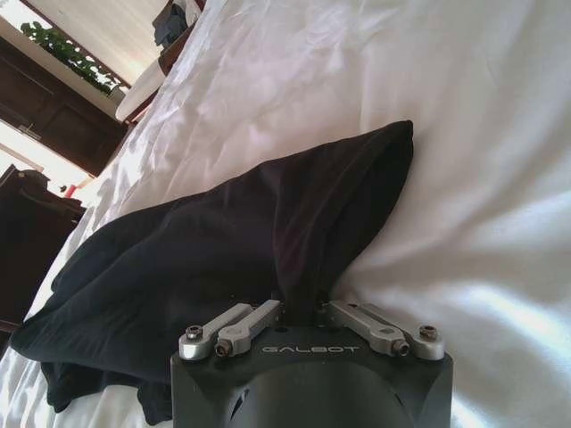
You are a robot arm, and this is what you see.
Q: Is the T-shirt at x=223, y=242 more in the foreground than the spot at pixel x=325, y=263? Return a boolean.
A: False
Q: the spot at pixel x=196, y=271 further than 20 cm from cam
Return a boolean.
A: True
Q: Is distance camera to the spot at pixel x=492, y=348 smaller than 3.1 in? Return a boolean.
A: False
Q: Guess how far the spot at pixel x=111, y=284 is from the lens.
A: The depth is 32.6 cm.
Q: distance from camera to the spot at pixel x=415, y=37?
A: 27.0 cm from the camera.
